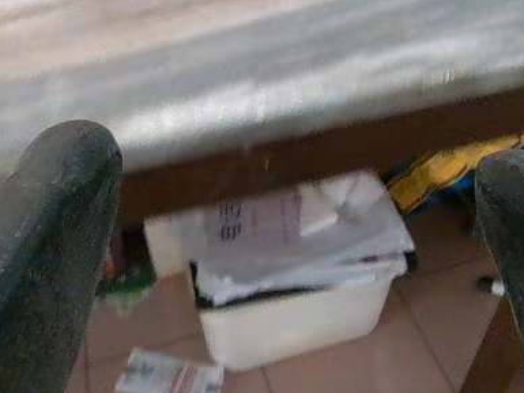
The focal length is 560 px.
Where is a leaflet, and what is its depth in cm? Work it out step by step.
Position in the image: (169, 381)
Edge pixels: (123, 371), (220, 392)
Span in the image = sqrt((220 - 123)**2 + (392 - 371)**2) = 99 px
True span ~ 15.5 cm
Distance from the camera = focal length * true span / span in the image = 560 * 15.5 / 99 = 87.7 cm
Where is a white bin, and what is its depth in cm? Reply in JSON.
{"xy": [294, 278], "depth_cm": 73.2}
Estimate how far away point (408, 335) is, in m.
0.909
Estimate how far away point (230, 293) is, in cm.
70.7
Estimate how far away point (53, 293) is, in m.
0.071
